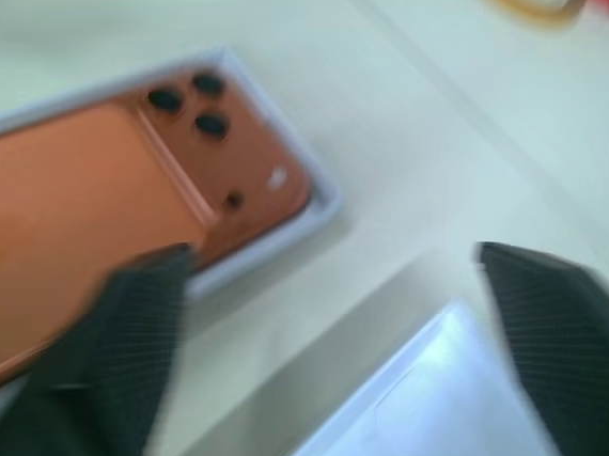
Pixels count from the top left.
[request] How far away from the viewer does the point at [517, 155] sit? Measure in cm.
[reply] 24.7
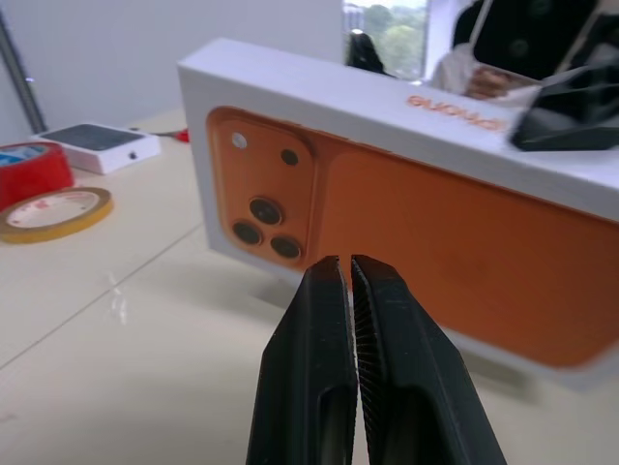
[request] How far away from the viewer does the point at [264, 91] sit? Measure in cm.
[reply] 13.7
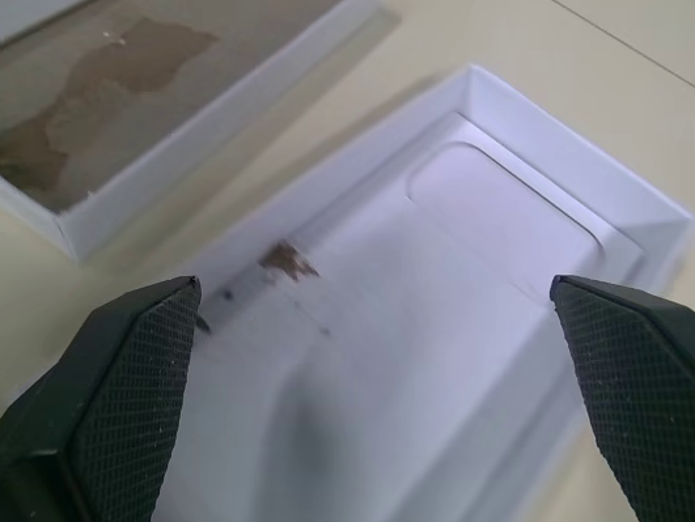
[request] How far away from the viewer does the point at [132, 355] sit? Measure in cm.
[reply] 7.0
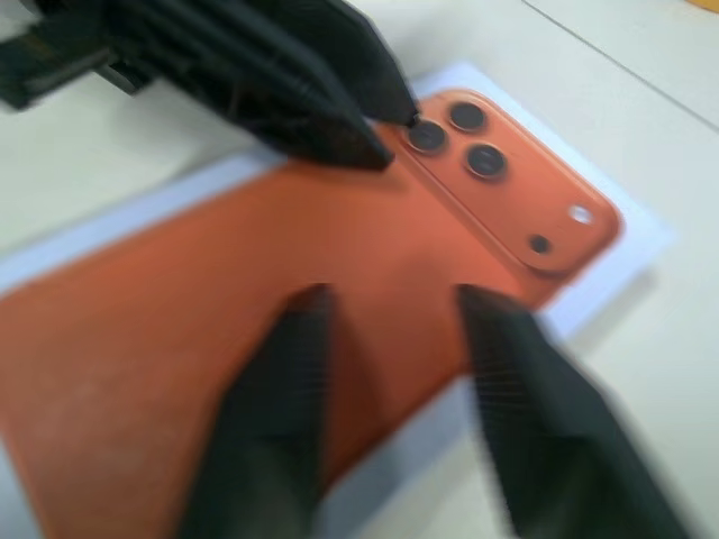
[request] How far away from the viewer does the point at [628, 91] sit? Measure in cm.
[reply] 21.8
